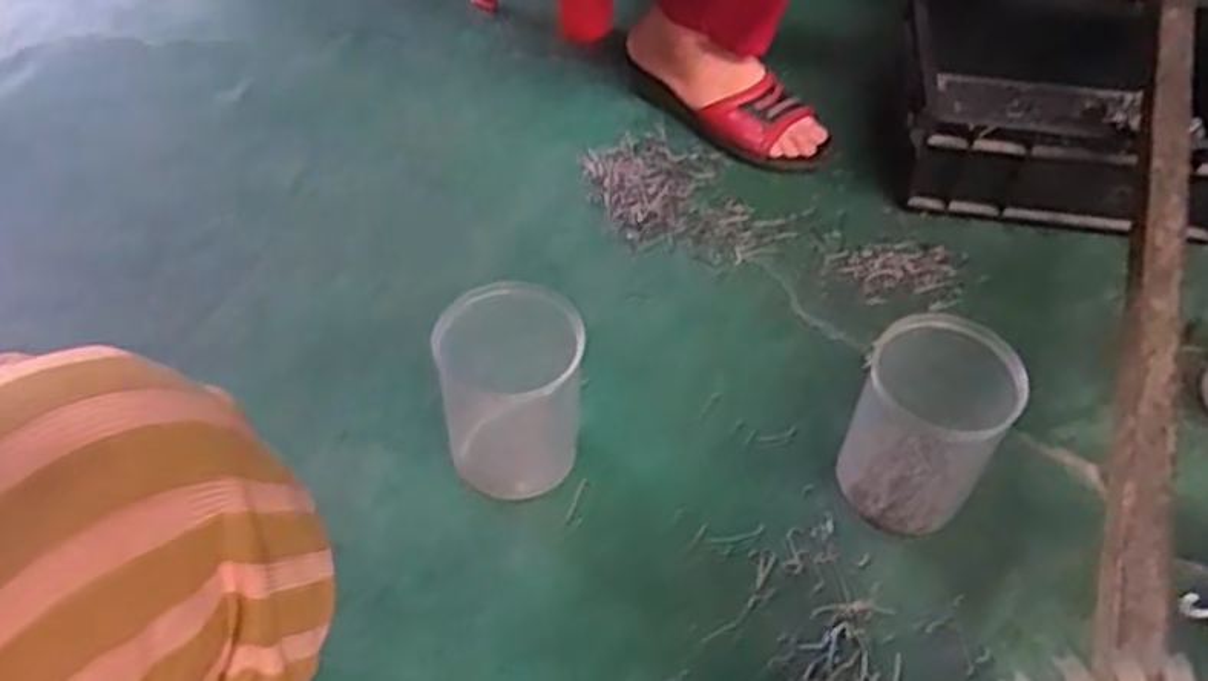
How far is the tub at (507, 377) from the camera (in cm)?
77.9
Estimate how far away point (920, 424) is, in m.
0.707
